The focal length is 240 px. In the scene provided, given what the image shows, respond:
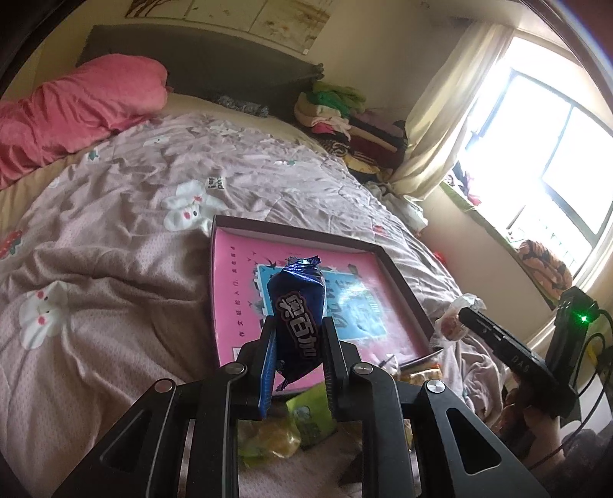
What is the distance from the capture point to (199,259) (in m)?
0.26

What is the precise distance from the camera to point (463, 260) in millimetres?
1494

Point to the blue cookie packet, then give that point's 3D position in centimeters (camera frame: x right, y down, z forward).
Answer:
(299,318), at (-0.1, 2.6, 10.7)

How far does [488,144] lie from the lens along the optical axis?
5.463ft

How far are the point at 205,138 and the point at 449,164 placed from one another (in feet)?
5.43

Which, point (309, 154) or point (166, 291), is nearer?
point (166, 291)

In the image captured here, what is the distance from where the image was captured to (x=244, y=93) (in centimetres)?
148.2

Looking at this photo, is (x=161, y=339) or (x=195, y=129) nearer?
(x=161, y=339)

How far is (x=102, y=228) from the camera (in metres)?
0.21

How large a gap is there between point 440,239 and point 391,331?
171.4 centimetres

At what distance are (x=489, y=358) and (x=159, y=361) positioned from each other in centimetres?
53.9

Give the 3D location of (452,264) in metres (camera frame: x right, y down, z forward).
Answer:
(1.172, 0.013, 1.570)

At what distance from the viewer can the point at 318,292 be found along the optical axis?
10.6 centimetres

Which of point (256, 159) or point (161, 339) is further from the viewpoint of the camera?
point (256, 159)

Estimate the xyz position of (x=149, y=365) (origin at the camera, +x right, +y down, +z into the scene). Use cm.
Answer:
(-11.6, 7.9, 14.1)

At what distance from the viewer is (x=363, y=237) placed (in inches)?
20.17

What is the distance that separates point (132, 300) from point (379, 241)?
49.5 centimetres

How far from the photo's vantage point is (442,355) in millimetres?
318
